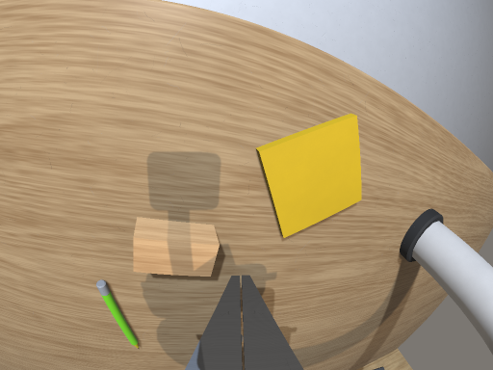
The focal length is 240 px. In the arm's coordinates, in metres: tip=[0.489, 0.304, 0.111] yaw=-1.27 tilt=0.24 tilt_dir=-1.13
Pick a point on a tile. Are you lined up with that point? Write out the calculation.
Tile: at (313, 172)
Going straight down, the gripper lands at: (218, 214)
Offset right in the picture ≈ 0.076 m
Offset up in the picture ≈ 0.031 m
Picture right, in the arm's axes = (cos(yaw), sin(yaw)) = (cos(-1.27), sin(-1.27)) = (0.296, -0.955)
Picture up, in the arm's axes = (-sin(yaw), cos(yaw)) = (0.955, 0.296)
Move = offset right × picture right + offset up × picture up = 0.076 × (0.296, -0.955) + 0.031 × (0.955, 0.296) = (0.052, -0.063) m
New position = tip + move = (0.489, 0.304) + (0.052, -0.063) = (0.541, 0.241) m
Distance to move = √(0.052² + (-0.063)²) = 0.082 m
Lined up (within 0.02 m)? 0.082 ≥ 0.02, so no
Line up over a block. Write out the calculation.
Block: at (174, 248)
Going straight down, the gripper lands at: (218, 214)
Offset right in the picture ≈ -0.037 m
Offset up in the picture ≈ -0.006 m
Picture right, in the arm's axes = (cos(yaw), sin(yaw)) = (cos(-1.27), sin(-1.27)) = (0.296, -0.955)
Picture up, in the arm's axes = (-sin(yaw), cos(yaw)) = (0.955, 0.296)
Move = offset right × picture right + offset up × picture up = -0.037 × (0.296, -0.955) + (-0.006) × (0.955, 0.296) = (-0.017, 0.034) m
New position = tip + move = (0.489, 0.304) + (-0.017, 0.034) = (0.472, 0.338) m
Distance to move = √((-0.017)² + 0.034²) = 0.038 m
Lined up to begin with (within 0.02 m)? 0.038 ≥ 0.02, so no
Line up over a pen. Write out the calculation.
Pen: at (116, 311)
Going straight down, the gripper lands at: (218, 214)
Offset right in the picture ≈ -0.117 m
Offset up in the picture ≈ -0.099 m
Picture right, in the arm's axes = (cos(yaw), sin(yaw)) = (cos(-1.27), sin(-1.27)) = (0.296, -0.955)
Picture up, in the arm's axes = (-sin(yaw), cos(yaw)) = (0.955, 0.296)
Move = offset right × picture right + offset up × picture up = -0.117 × (0.296, -0.955) + (-0.099) × (0.955, 0.296) = (-0.129, 0.082) m
New position = tip + move = (0.489, 0.304) + (-0.129, 0.082) = (0.360, 0.386) m
Distance to move = √((-0.129)² + 0.082²) = 0.153 m
Lined up to begin with (within 0.02 m)? 0.153 ≥ 0.02, so no
